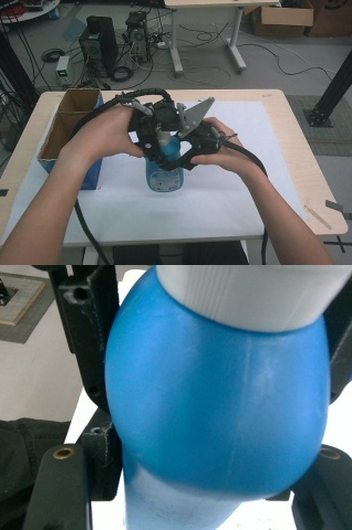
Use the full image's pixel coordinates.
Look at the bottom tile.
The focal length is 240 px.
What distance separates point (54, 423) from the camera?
1.355 ft

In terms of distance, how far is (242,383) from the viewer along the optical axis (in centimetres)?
4.5

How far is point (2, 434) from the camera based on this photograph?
360 millimetres

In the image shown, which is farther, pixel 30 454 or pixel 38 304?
pixel 38 304

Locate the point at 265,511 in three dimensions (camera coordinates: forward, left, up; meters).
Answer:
(0.264, -0.096, -0.123)

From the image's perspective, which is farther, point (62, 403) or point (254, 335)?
point (62, 403)

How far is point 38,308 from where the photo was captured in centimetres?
136.8

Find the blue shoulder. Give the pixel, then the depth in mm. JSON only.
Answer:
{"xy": [217, 402], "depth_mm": 46}

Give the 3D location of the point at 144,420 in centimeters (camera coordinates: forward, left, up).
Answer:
(5.0, 0.7, -0.5)

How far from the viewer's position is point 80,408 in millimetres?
306

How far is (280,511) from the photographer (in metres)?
0.266

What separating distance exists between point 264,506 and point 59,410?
97.4 cm

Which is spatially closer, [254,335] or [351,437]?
[254,335]

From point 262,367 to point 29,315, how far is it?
1623mm

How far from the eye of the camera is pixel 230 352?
0.044 m

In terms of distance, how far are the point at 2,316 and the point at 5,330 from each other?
101 mm

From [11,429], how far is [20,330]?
44.83 inches

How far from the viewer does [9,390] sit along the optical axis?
1.043 meters
